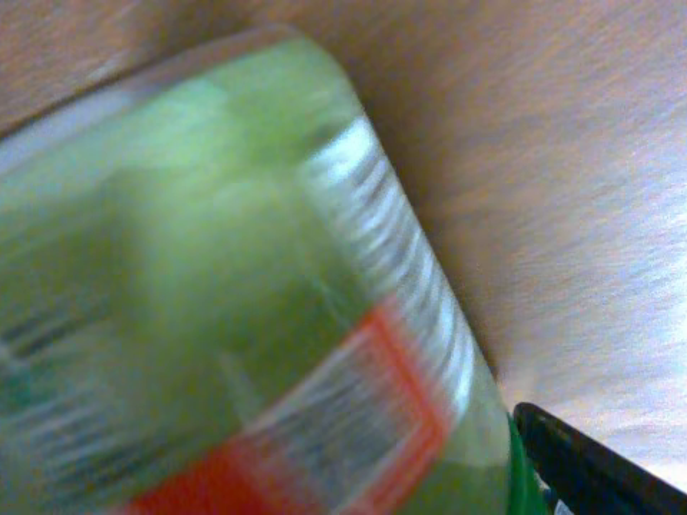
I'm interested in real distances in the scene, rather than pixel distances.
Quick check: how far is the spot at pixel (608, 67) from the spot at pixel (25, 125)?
approx 11.5 centimetres
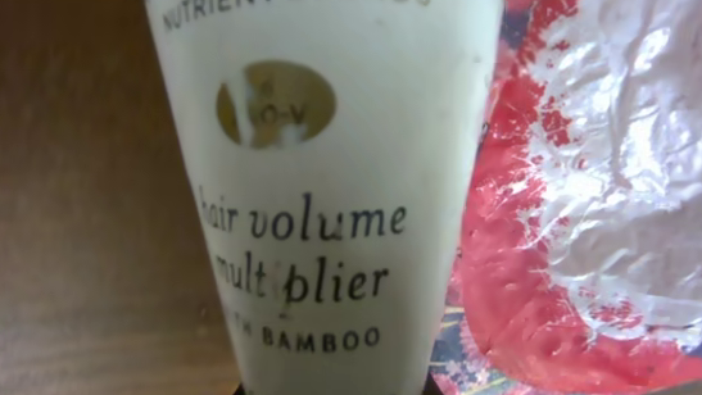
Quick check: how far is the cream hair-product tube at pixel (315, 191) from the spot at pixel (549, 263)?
approx 7.0 centimetres
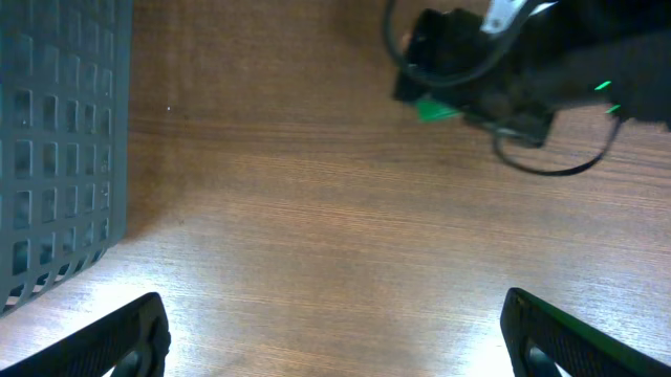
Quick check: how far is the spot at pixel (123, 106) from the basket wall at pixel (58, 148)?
approx 11.7 centimetres
